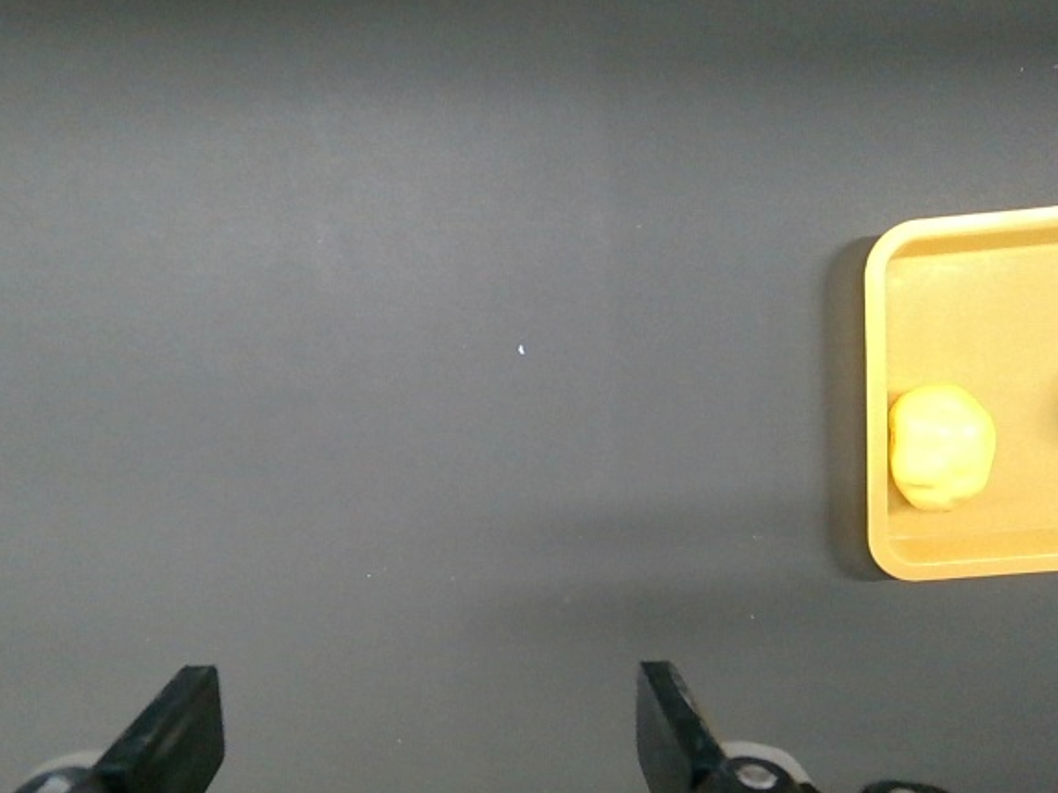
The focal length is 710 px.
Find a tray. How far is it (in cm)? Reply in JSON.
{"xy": [965, 546], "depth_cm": 54.3}
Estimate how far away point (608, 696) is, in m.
0.581
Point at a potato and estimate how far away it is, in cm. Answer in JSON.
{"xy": [939, 446], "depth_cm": 49.2}
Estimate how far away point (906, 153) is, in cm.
51.6
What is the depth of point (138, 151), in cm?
53.3
